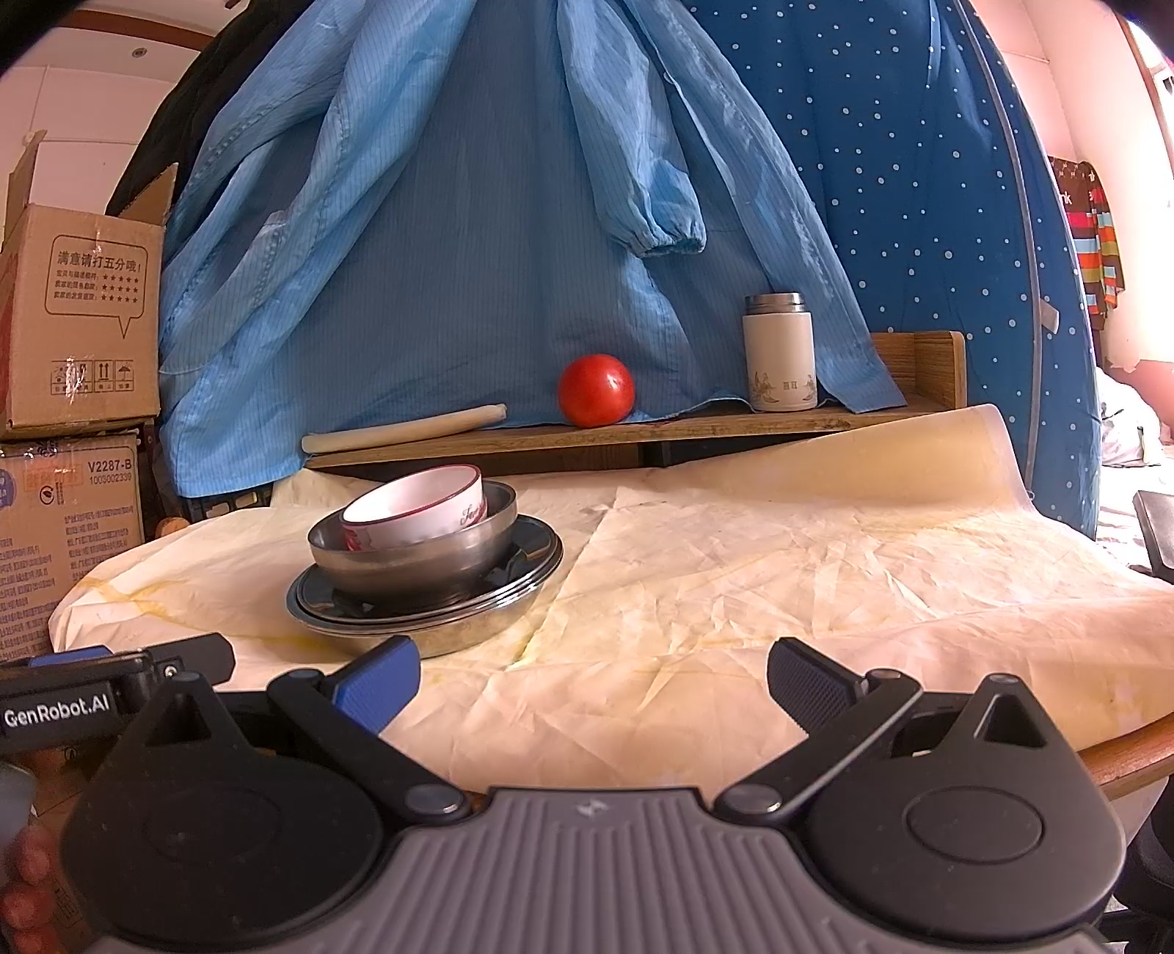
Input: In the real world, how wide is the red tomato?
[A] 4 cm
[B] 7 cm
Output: B
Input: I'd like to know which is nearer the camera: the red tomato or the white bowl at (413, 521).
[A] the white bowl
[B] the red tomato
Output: A
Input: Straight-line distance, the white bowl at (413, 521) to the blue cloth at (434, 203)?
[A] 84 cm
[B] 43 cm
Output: B
